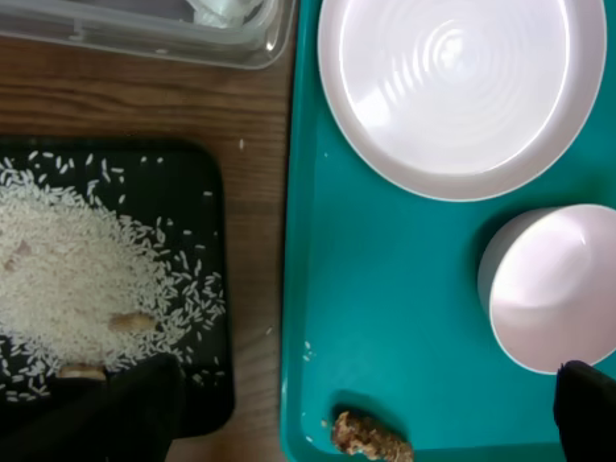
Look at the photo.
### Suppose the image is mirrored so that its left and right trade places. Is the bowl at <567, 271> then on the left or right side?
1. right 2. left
2.

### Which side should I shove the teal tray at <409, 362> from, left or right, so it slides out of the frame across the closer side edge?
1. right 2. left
2.

